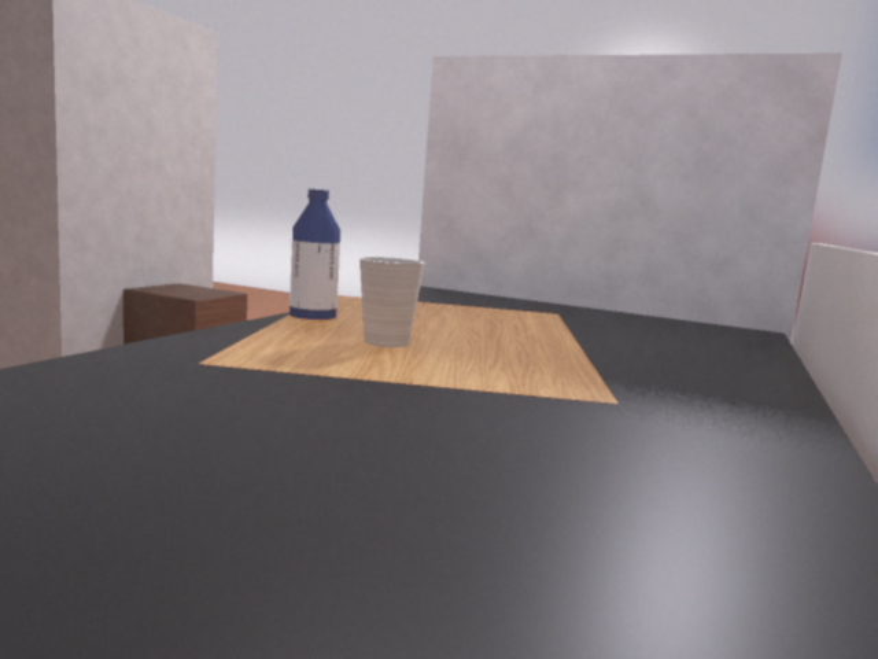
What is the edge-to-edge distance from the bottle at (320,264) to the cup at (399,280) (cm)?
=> 11.5
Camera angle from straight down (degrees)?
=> 79
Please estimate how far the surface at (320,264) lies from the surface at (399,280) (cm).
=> 19.2
